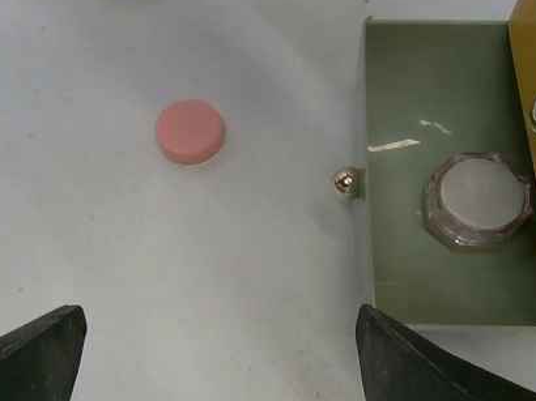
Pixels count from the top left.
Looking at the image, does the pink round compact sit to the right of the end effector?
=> No.
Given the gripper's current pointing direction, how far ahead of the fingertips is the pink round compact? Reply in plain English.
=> Depth-wise, along the approach, the pink round compact lies in front of the fingers by 27.1 cm.
